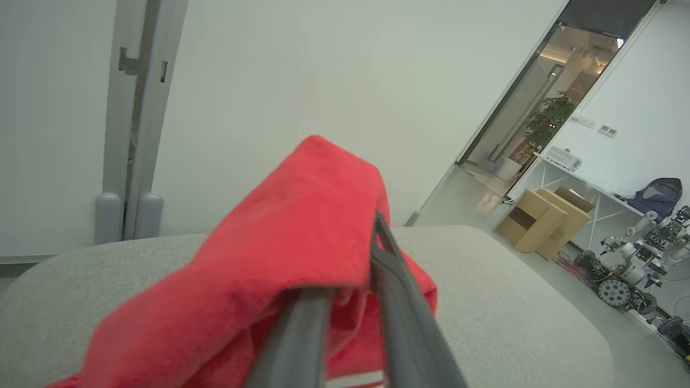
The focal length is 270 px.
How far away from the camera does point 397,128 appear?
2.557 feet

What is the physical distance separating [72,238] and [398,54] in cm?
79.5

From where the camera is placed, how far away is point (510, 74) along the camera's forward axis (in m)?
0.888

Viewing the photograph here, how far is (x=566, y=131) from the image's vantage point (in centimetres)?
273.7

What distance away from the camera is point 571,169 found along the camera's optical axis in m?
2.654

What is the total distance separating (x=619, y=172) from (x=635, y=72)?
94.4 cm

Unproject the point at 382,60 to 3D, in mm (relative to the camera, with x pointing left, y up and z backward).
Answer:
(-87, 309, -616)

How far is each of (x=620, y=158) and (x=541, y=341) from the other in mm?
2966

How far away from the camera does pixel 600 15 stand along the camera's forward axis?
9.250ft

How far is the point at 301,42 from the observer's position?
0.508 metres

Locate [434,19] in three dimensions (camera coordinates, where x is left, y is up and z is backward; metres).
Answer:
(-0.210, 0.410, -0.618)

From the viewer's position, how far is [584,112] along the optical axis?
2.633 metres

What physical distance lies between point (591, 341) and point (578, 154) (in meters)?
2.835

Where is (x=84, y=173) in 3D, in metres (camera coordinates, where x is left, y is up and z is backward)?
(0.459, 0.035, -0.453)

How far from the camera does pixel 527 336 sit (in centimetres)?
51.1

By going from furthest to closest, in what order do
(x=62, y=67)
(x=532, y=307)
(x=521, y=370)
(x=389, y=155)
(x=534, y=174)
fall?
(x=534, y=174) → (x=389, y=155) → (x=532, y=307) → (x=521, y=370) → (x=62, y=67)

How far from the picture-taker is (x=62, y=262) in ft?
0.861

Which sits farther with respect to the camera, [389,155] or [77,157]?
[389,155]

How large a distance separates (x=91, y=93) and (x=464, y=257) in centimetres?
82.0

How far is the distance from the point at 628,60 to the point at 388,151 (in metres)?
3.181

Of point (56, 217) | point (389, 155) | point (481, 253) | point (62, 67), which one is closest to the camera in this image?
point (62, 67)

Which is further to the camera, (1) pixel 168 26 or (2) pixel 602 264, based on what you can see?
(2) pixel 602 264

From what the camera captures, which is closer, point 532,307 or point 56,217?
point 56,217
